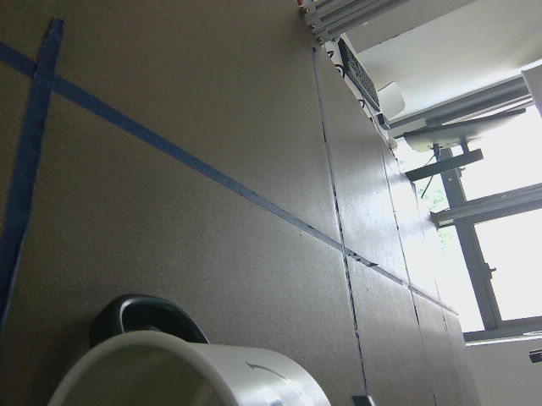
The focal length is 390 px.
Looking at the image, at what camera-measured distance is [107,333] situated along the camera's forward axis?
6.55 inches

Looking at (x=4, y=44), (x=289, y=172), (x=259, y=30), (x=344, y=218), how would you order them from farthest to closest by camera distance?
(x=344, y=218) → (x=259, y=30) → (x=289, y=172) → (x=4, y=44)

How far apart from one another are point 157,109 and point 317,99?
14.63 inches

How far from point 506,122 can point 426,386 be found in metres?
0.839

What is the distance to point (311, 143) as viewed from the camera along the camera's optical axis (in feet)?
1.690

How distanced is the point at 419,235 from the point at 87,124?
1053 mm

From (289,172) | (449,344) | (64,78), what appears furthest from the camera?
(449,344)

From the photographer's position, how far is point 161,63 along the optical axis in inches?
11.02

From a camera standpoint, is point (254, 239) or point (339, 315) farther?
point (339, 315)

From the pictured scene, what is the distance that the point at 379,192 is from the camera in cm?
80.6

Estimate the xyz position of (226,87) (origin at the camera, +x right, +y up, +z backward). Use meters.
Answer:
(-0.040, 0.106, -0.354)

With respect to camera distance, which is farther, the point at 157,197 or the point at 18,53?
the point at 157,197

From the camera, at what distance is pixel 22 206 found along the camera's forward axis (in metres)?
0.168

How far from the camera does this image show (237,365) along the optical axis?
147mm

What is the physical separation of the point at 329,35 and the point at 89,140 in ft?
1.806

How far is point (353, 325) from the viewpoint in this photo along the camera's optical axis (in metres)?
0.477

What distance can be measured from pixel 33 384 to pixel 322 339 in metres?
0.283

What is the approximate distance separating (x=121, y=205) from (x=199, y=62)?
0.536 feet

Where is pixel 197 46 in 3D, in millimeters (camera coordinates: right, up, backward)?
(-61, 132, -329)

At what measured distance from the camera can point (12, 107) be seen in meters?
0.175

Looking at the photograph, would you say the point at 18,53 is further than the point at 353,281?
No

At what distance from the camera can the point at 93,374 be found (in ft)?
0.488

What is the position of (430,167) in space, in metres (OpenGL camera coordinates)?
(0.553, 0.128, -1.362)
